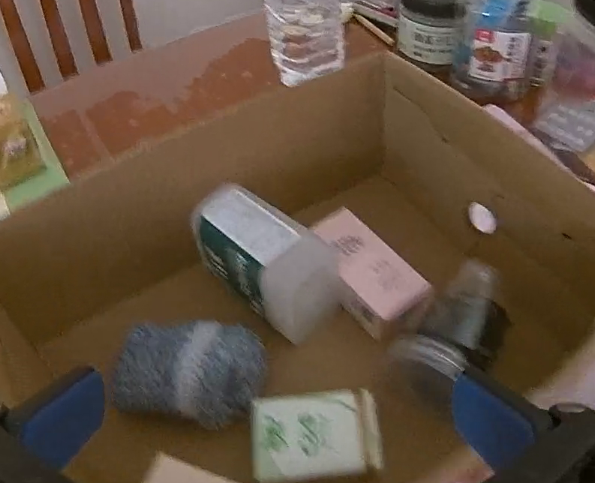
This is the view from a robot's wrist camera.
With the point at [320, 448] set to zero depth, the point at [453, 246] sits at 0.108m.
From the lens, the point at [543, 417] is about 0.102m away.
Between the point at [590, 184] and the point at [389, 330], the lens is nearest to the point at [389, 330].
In this photo, of the point at [161, 143] and the point at [22, 133], the more distant one is the point at [22, 133].
The distance from the point at [389, 330] to the point at [320, 448] is 0.087m.
